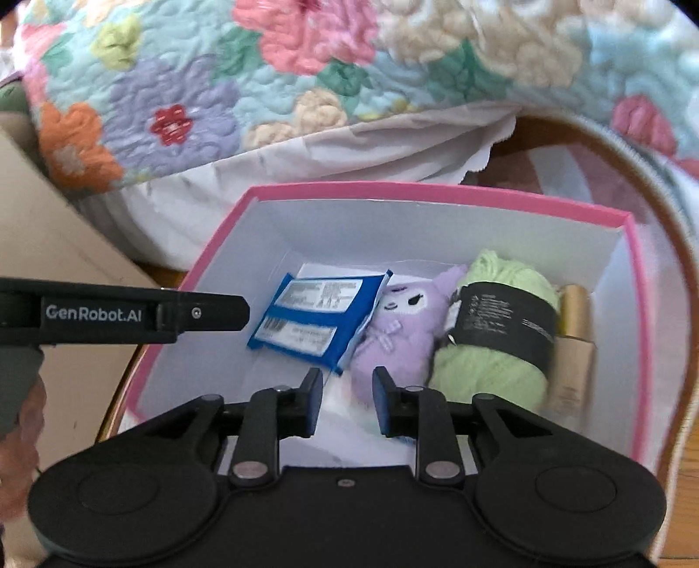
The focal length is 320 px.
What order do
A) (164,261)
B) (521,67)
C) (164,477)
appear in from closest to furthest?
(164,477)
(521,67)
(164,261)

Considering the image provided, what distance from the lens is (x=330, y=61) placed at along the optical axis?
204 mm

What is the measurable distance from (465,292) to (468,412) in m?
0.114

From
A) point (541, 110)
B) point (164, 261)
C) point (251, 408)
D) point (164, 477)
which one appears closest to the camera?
point (164, 477)

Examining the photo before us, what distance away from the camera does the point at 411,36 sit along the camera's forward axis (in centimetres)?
14.1

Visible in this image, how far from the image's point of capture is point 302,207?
249mm

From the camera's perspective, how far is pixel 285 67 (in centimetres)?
22.2

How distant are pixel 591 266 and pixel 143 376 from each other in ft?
1.033

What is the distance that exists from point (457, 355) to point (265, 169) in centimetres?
24.4

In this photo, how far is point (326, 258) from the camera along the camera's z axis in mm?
309

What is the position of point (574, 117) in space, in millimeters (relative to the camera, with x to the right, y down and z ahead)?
(142, -114, 139)

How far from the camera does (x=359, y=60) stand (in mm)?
187

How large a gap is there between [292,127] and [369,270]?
0.150 meters

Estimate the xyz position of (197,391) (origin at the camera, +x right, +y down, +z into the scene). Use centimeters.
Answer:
(-11.8, 7.1, 23.6)

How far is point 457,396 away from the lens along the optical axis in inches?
6.45

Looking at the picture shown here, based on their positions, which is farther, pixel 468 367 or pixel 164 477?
pixel 468 367

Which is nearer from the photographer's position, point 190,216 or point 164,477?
point 164,477

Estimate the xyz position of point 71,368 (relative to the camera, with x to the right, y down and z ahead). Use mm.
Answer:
(-328, 80, 282)

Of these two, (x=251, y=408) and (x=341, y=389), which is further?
(x=341, y=389)

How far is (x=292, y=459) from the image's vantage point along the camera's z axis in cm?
23.3

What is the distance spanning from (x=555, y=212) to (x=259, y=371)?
0.864 feet

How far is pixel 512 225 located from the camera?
0.180m

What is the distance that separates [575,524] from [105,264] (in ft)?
1.416
